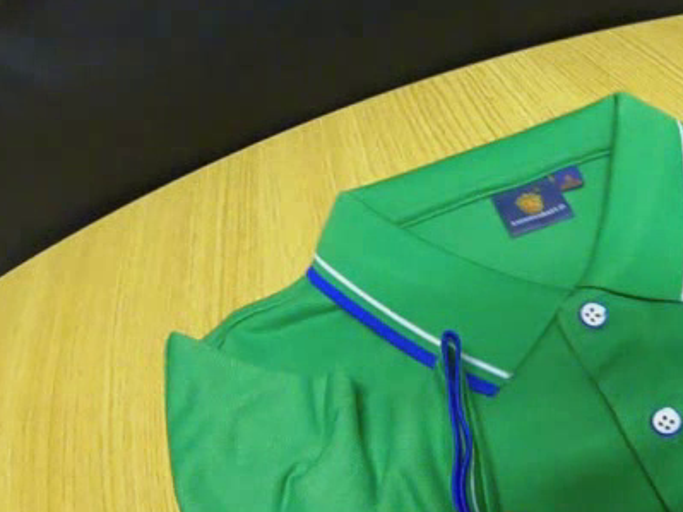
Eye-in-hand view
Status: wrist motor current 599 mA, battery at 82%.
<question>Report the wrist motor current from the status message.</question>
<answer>The wrist motor current is 599 mA.</answer>
<question>The point at (x=84, y=459): less than 0.43 m from camera? Return JSON.</question>
<answer>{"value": true}</answer>
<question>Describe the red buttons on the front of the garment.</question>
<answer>The buttons are white with blue rims, not red.</answer>
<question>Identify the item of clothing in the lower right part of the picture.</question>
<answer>It is a green polo shirt with a collar.</answer>
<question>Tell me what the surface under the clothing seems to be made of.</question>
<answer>Light wood</answer>
